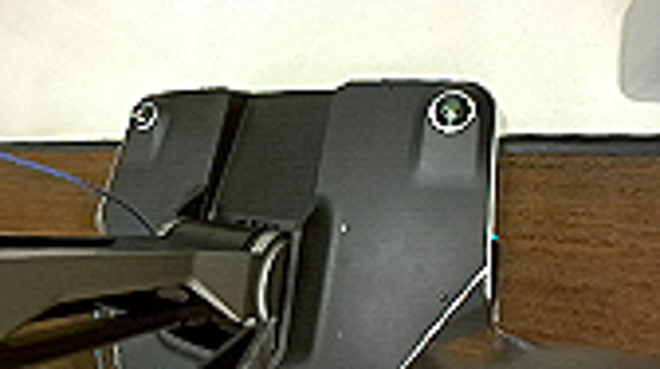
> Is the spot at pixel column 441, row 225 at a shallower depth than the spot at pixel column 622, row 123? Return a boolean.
True
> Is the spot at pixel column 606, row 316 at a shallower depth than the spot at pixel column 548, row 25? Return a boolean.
True
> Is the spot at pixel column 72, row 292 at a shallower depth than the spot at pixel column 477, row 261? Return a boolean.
True
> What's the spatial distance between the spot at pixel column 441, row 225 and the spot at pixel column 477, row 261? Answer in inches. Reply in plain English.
The distance of the spot at pixel column 441, row 225 from the spot at pixel column 477, row 261 is about 2.2 in.
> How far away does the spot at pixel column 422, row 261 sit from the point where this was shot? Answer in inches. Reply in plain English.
The depth at the spot at pixel column 422, row 261 is 16.8 in.
